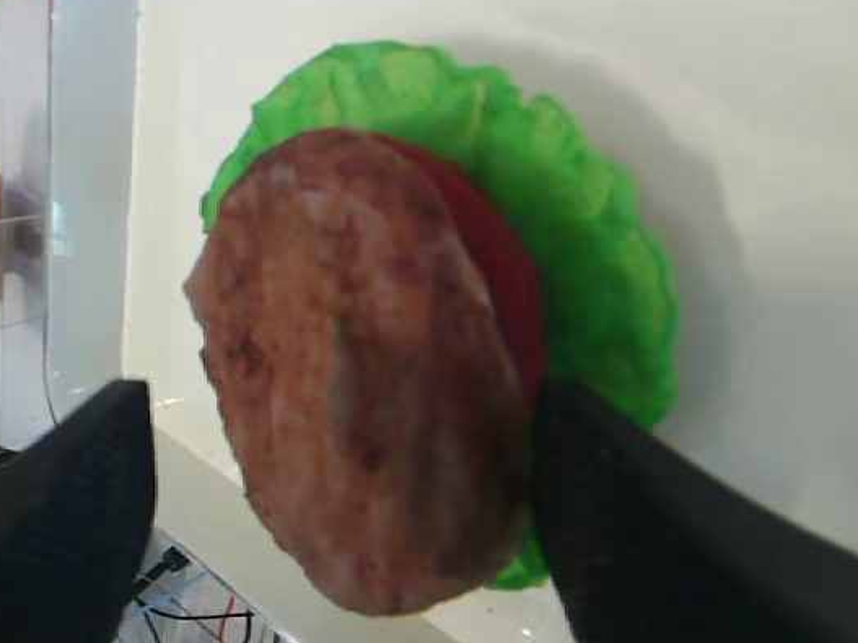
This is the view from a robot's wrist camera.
**Question:** If I'm looking through this camera, how far away is the brown meat patty @ (360, 370)? Roughly is fine.
**Answer:** 0.12m

**Question:** Need the brown meat patty @ (360, 370)'s length. Roughly is fine.
**Answer:** 0.08m

